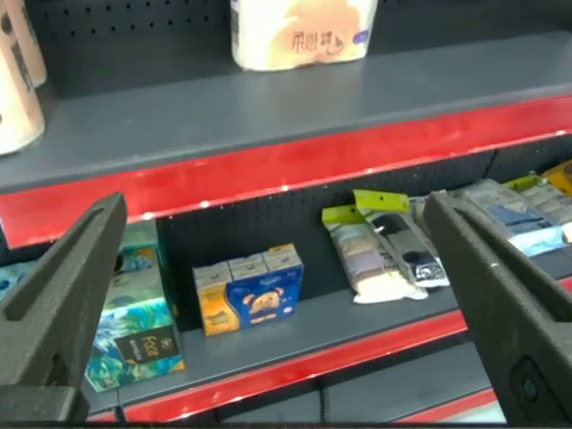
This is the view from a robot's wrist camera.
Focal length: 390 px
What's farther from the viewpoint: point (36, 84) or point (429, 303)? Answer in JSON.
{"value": "point (429, 303)"}
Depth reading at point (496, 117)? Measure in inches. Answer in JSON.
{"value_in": 15.4}
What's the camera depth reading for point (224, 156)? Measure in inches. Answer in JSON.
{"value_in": 12.3}
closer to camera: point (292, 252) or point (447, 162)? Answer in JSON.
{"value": "point (292, 252)"}
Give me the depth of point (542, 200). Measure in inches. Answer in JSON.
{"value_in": 34.3}
